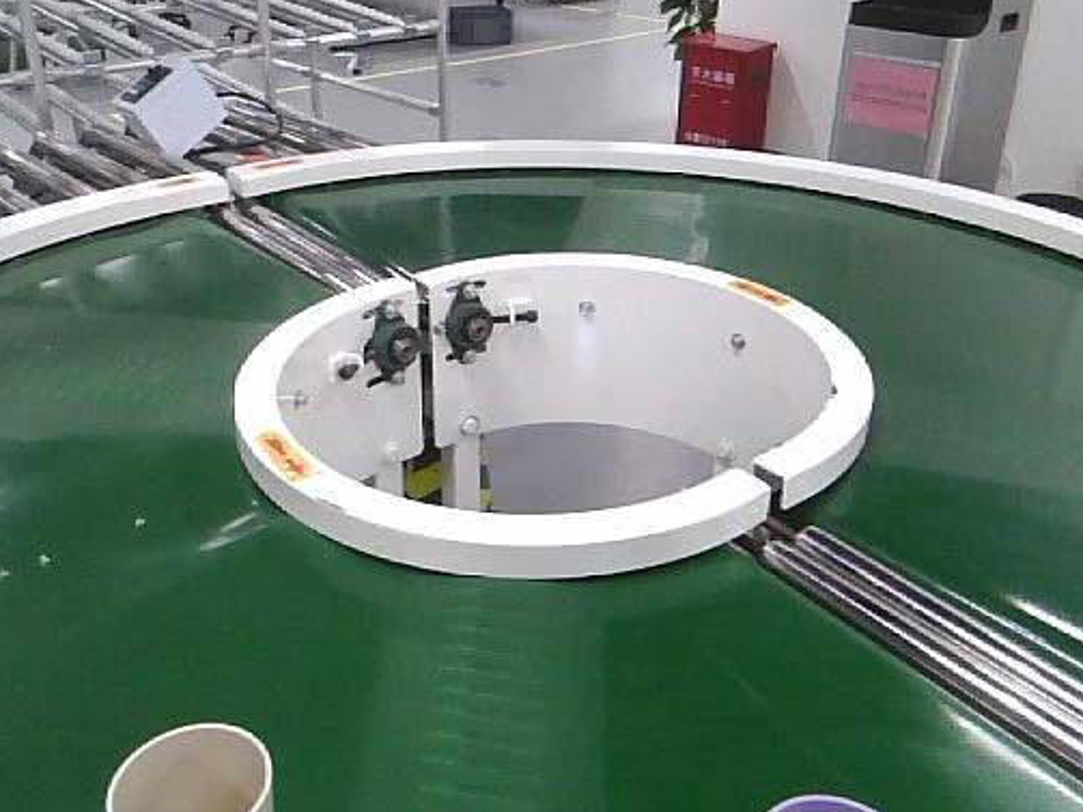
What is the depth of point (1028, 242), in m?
1.486
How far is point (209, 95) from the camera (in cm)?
207.6
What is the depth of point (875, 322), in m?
1.286
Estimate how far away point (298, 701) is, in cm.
71.6
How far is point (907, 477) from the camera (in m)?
0.973
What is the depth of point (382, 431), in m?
1.289
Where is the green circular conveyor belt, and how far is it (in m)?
(50, 543), 0.881 m
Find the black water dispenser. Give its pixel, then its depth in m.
(901, 126), 3.320 m
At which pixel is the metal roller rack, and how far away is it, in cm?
(29, 31), 223.2 cm
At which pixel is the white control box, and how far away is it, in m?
(179, 106), 2.047 m
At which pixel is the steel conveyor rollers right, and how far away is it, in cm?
(1006, 677), 74.4 cm
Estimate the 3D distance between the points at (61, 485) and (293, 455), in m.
0.226
